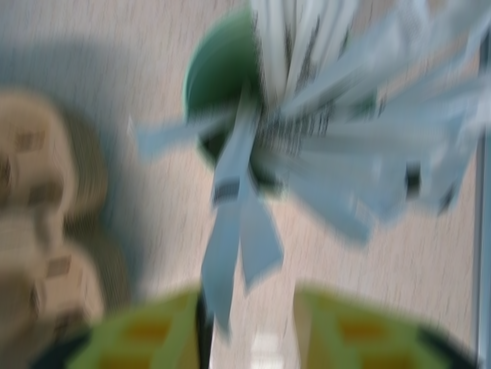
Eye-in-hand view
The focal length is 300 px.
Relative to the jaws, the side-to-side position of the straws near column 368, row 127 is 0.051 m to the right.
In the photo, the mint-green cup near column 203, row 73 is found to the left of the gripper.
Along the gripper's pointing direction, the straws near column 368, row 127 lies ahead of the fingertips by 0.058 m.
